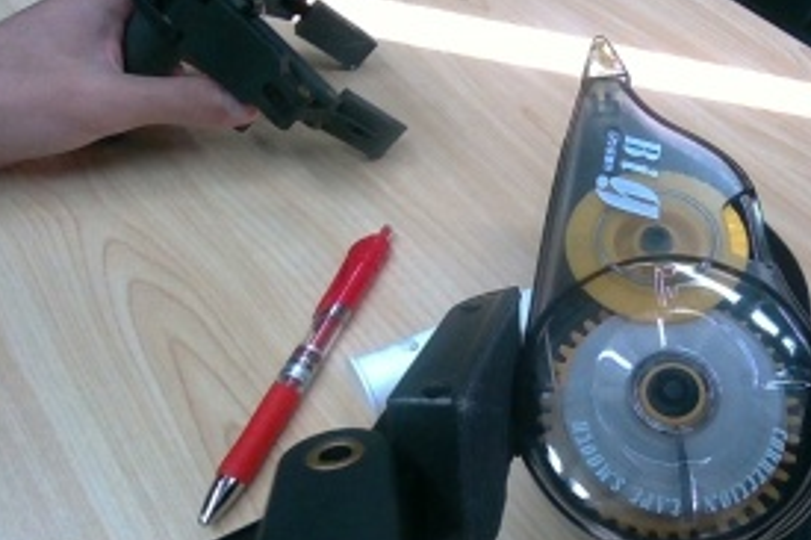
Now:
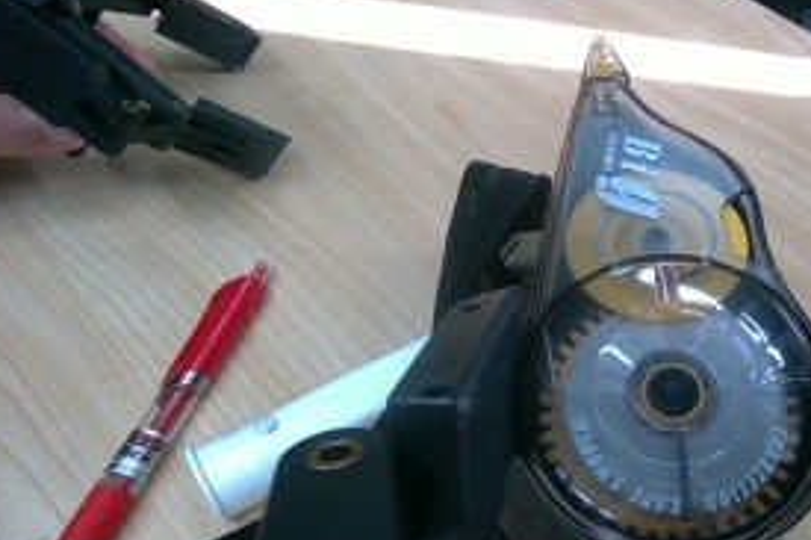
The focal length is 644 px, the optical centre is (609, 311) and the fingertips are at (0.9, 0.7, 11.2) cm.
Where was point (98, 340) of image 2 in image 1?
[259, 278]
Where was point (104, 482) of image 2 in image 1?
[280, 381]
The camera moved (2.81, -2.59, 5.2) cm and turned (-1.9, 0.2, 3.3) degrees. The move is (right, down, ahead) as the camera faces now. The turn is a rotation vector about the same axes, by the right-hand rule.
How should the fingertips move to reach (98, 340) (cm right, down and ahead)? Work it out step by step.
Same point in image 1: (259, 278)
Lens distortion: small
Corrected for the turn = (259, 278) rotated by (1.9, -0.2, -3.3) degrees = (254, 277)
Shift in x = 254 - 98 = 156 px
Pixels from centre = 254 - 609 = -355 px
Depth = (focal length · move right - pixels from centre · move ahead) / shift = (644 · 2.81 - (-355) · 5.2) / 156 = (1809.64 - (-1846)) / 156 = 3655.64 / 156 = 23.4 cm
Right of the camera ≈ -18.8 cm
Down from the camera ≈ 1.1 cm
Offset = (right, down, depth) - fingertips = (-18.8, 1.1, 23.4) - (0.9, 0.7, 11.2) = (-19.7, 0.4, 12.2) cm
Would the fingertips close on that exact spot? no
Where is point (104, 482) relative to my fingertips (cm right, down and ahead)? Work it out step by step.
Same point in image 1: (280, 381)
Lens distortion: small
Corrected for the turn = (280, 381) rotated by (1.9, -0.2, -3.3) degrees = (282, 378)
Shift in x = 282 - 104 = 178 px
Pixels from centre = 282 - 609 = -327 px
Depth = (focal length · move right - pixels from centre · move ahead) / shift = (644 · 2.81 - (-327) · 5.2) / 178 = (1809.64 - (-1700.4)) / 178 = 3510.04 / 178 = 19.7 cm
Right of the camera ≈ -15.6 cm
Down from the camera ≈ 5.3 cm
Offset = (right, down, depth) - fingertips = (-15.6, 5.3, 19.7) - (0.9, 0.7, 11.2) = (-16.5, 4.6, 8.5) cm
Would the fingertips close on that exact spot? no
